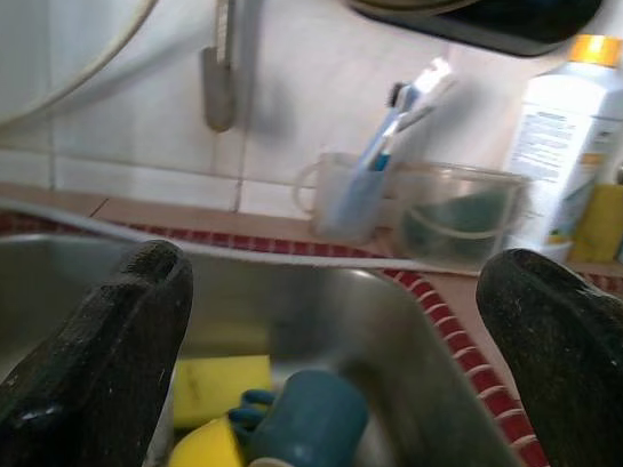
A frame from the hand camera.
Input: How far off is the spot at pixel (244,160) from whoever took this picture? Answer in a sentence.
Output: Along the camera's viewing axis, the spot at pixel (244,160) is 480 millimeters out.
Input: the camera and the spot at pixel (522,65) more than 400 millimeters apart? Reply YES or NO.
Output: YES
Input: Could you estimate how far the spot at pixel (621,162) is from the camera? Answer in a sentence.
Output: The spot at pixel (621,162) has a depth from the camera of 533 millimeters.
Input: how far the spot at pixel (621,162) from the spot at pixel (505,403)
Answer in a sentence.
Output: Measured in 3D, the distance from the spot at pixel (621,162) to the spot at pixel (505,403) is 396 millimeters.
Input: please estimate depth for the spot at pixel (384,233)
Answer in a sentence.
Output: The z-distance from the camera to the spot at pixel (384,233) is 473 millimeters.
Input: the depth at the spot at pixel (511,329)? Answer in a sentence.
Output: The z-distance from the camera to the spot at pixel (511,329) is 91 millimeters.
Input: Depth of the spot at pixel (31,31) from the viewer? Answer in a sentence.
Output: Looking through the camera, the spot at pixel (31,31) is about 409 millimeters away.
